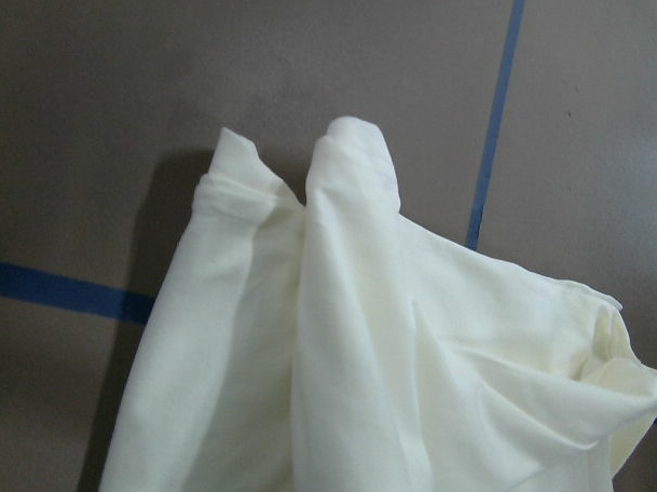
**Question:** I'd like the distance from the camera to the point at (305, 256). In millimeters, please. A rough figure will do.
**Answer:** The distance from the camera to the point at (305, 256) comes out to 172 millimeters.

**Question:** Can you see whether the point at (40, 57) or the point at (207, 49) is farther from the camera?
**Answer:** Comparing the point at (40, 57) with the point at (207, 49), the object at greater depth is the point at (207, 49).

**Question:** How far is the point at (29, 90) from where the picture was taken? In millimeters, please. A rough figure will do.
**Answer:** Relative to the camera, the point at (29, 90) sits at a depth of 149 millimeters.

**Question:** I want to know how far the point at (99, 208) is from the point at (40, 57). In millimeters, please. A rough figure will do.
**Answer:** The distance from the point at (99, 208) to the point at (40, 57) is 48 millimeters.

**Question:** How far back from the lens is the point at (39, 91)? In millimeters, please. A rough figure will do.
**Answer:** Looking through the camera, the point at (39, 91) is about 150 millimeters away.

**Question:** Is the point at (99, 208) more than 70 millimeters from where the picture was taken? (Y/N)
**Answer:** Y

